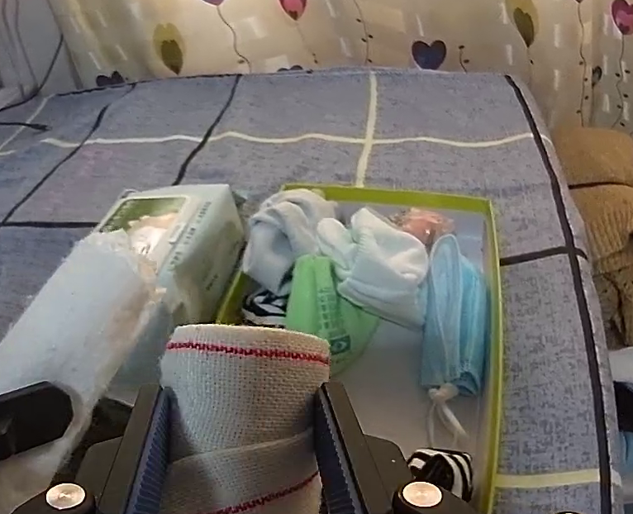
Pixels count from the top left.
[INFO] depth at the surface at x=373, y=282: 10.3 in
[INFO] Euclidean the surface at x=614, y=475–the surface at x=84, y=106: 27.5 in
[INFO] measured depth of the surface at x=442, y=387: 10.0 in
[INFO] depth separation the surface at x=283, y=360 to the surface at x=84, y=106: 19.9 in
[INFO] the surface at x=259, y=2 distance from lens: 23.4 in
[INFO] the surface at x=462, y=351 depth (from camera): 10.1 in
